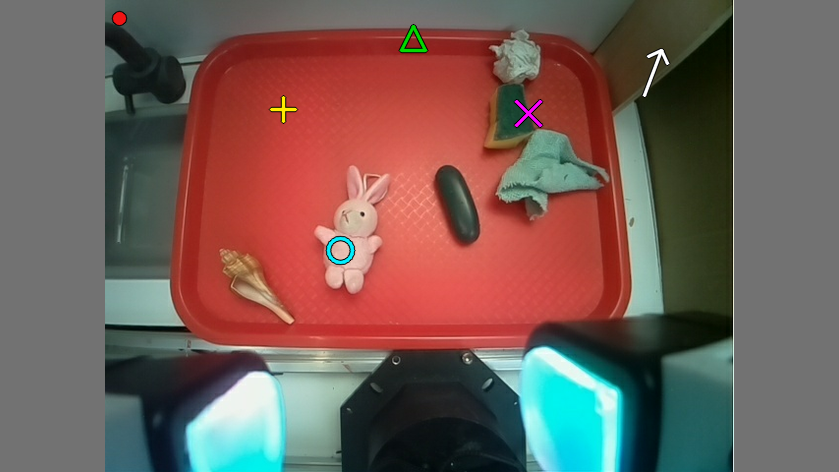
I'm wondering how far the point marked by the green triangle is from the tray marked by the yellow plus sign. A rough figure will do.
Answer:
about 6 inches
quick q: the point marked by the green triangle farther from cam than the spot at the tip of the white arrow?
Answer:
yep
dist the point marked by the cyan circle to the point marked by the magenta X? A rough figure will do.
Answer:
about 8 inches
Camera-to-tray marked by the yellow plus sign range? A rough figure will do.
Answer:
about 12 inches
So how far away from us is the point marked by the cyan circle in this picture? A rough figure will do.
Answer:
about 11 inches
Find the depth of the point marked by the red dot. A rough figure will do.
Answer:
about 10 inches
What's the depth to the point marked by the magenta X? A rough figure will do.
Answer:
about 11 inches
